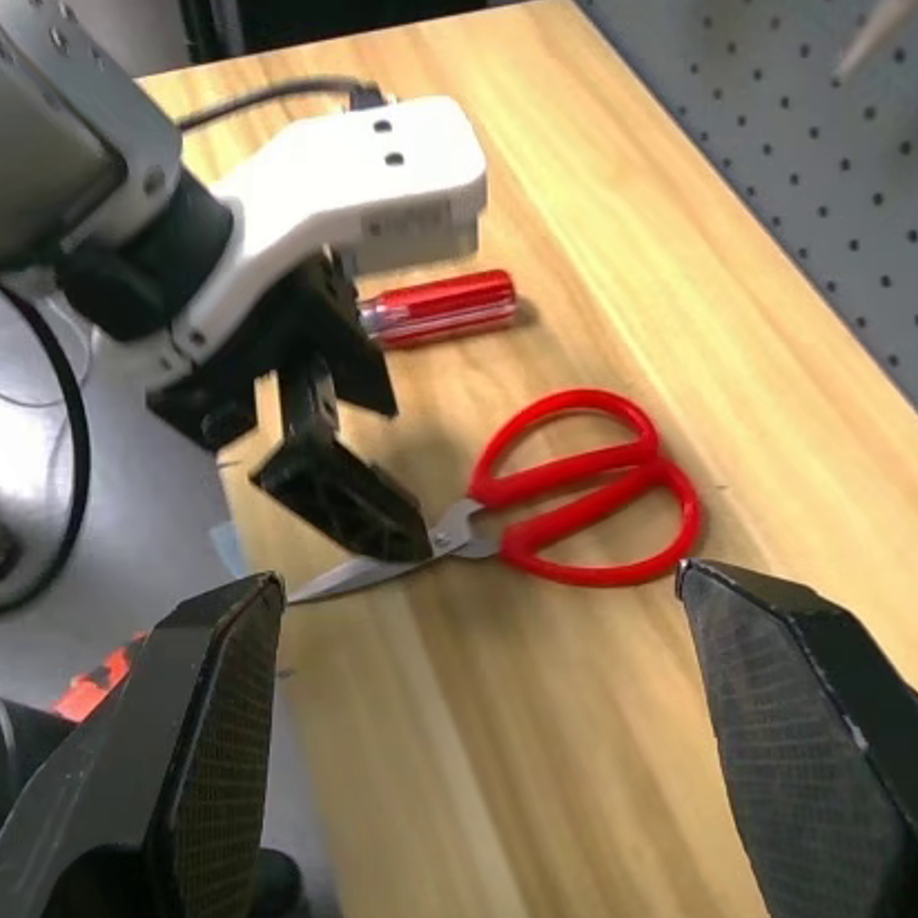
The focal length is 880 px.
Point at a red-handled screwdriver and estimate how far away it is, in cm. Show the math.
Position in the image: (437, 310)
Endpoints: (434, 282), (446, 339)
Apparent size = √((446 - 434)² + (339 - 282)²) = 58 px
Real size ≈ 2.5 cm
Distance = focal length · real size / apparent size = 880 · 2.5 / 58 = 37.9 cm
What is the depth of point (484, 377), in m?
0.383
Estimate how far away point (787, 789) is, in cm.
7.8
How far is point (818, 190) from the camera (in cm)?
38.9
